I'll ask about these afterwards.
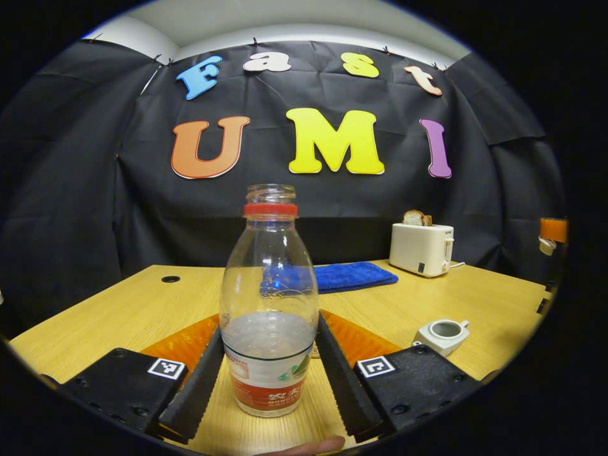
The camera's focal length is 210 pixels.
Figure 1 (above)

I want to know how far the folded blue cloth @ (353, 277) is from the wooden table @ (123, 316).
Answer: Roughly 500 mm.
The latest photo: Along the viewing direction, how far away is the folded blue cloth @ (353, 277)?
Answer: Roughly 466 mm.
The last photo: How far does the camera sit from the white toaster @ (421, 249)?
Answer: Roughly 513 mm.
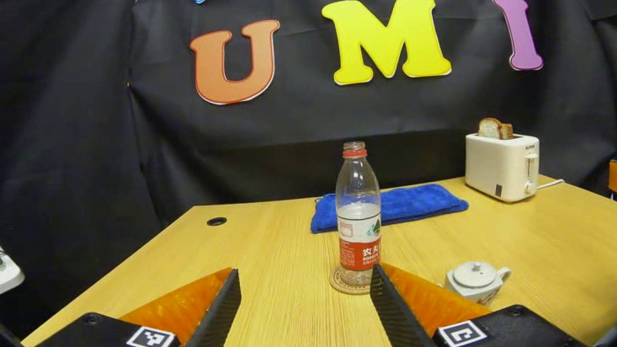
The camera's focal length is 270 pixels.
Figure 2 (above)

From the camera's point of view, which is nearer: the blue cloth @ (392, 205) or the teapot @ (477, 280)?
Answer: The teapot.
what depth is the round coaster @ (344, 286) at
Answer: Roughly 336 mm.
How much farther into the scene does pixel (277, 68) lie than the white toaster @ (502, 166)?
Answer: Roughly 208 mm.
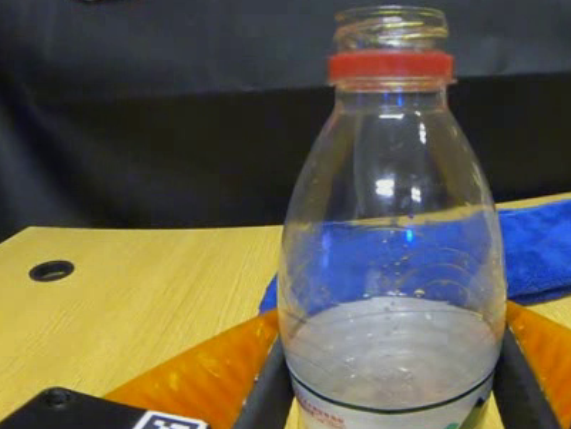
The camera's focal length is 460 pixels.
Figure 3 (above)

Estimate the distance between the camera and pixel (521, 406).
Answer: Roughly 88 mm.
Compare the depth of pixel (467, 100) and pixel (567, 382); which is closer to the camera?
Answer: Pixel (567, 382).
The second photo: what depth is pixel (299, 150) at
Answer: Roughly 749 mm.
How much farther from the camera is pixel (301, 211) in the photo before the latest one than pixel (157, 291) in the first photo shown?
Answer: 324 mm.
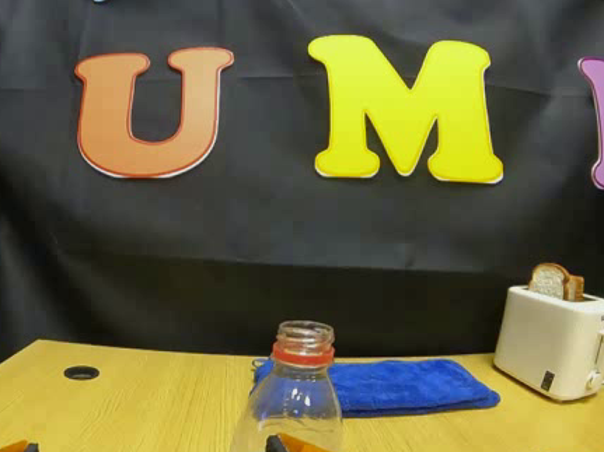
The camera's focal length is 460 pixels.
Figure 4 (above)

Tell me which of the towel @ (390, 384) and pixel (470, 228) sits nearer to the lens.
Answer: The towel @ (390, 384).
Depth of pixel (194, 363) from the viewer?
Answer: Roughly 660 mm.
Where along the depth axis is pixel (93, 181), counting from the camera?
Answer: Roughly 708 mm.
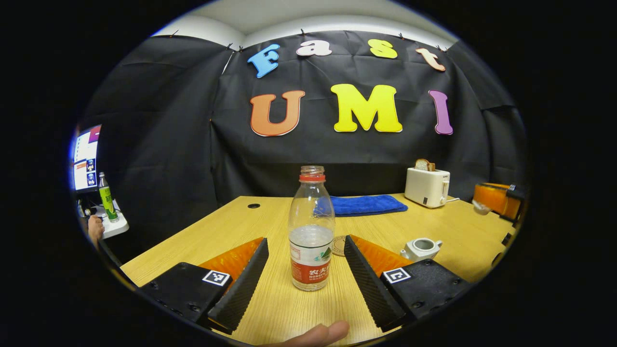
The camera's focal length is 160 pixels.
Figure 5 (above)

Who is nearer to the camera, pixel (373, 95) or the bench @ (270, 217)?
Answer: The bench @ (270, 217).
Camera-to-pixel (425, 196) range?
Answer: Roughly 471 mm.
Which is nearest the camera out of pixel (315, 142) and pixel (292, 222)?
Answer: Pixel (292, 222).
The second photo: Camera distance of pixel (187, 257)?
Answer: Roughly 457 mm.
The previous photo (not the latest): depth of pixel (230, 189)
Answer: Roughly 732 mm.
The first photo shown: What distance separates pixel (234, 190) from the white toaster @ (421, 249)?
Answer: Roughly 609 mm.
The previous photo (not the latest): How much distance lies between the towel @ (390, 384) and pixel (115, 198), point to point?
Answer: Roughly 555 mm.
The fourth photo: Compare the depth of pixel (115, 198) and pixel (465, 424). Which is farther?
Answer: Pixel (115, 198).
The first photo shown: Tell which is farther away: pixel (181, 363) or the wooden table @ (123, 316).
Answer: The wooden table @ (123, 316).
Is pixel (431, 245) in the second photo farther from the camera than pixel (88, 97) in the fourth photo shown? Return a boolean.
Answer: False
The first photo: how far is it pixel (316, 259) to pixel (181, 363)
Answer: Roughly 630 mm.
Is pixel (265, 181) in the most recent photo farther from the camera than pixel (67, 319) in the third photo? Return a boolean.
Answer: True
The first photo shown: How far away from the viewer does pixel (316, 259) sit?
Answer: Roughly 679 mm.
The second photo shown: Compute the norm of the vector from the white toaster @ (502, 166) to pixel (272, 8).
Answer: Roughly 821 mm.
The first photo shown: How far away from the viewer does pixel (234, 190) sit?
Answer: Roughly 607 mm.
